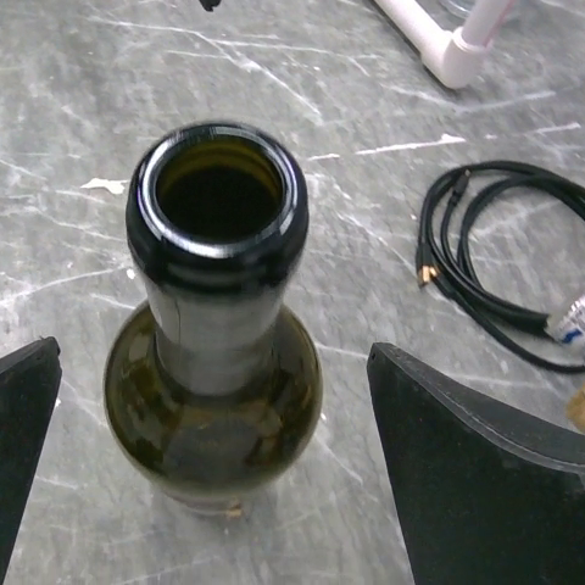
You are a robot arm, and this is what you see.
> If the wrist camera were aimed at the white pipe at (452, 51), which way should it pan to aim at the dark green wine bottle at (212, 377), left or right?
left
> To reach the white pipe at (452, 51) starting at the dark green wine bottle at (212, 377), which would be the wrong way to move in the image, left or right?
left
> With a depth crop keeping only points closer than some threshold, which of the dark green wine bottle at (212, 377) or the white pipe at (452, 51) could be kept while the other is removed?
the dark green wine bottle
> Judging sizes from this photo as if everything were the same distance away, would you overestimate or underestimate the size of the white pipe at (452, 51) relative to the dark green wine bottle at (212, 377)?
underestimate
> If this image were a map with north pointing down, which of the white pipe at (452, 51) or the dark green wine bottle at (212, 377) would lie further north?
the dark green wine bottle
